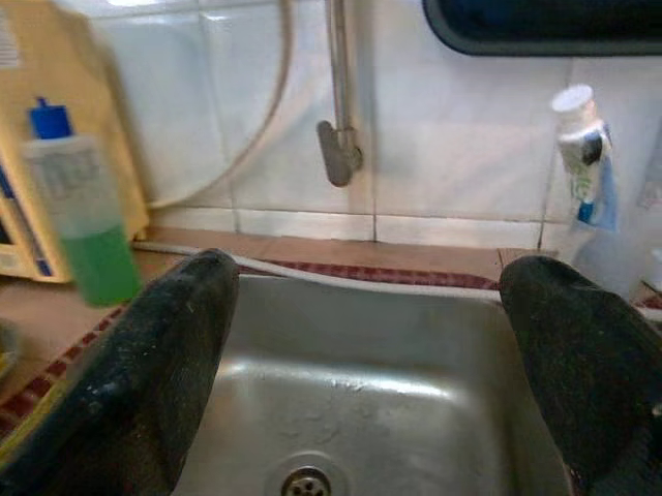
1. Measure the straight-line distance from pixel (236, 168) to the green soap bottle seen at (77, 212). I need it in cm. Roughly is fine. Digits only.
20
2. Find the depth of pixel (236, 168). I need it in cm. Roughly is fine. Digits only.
53
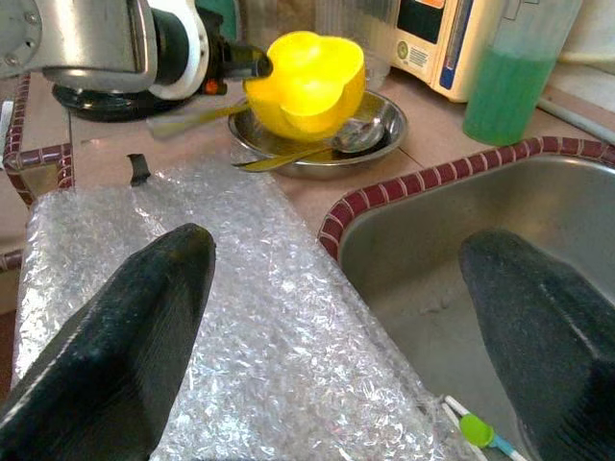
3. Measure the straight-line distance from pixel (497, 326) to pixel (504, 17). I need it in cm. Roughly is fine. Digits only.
33
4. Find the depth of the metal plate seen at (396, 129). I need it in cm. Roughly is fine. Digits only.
35
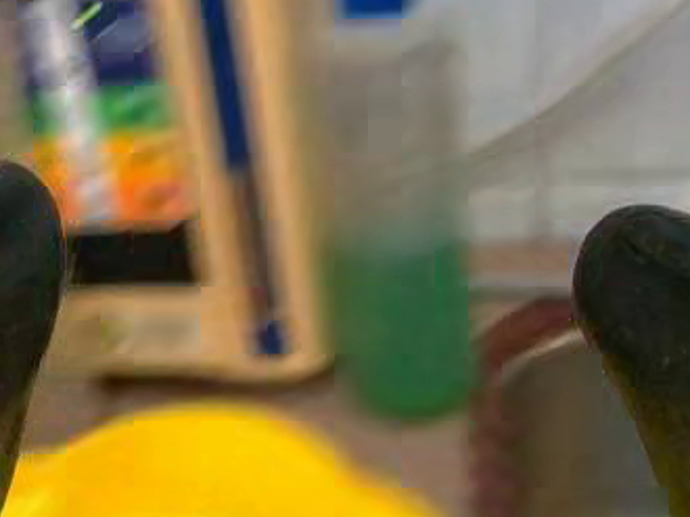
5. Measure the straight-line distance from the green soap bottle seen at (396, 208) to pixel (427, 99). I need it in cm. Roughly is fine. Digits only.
4
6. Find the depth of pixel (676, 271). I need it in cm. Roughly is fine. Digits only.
9
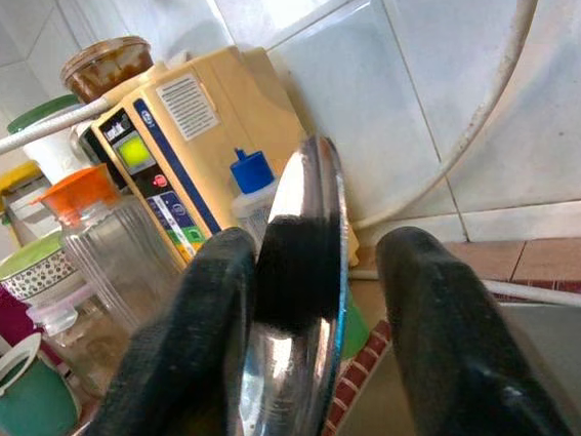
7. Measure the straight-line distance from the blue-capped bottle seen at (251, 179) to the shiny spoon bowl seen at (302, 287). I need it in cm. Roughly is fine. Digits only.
25
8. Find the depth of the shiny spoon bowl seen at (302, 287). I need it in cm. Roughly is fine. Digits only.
9
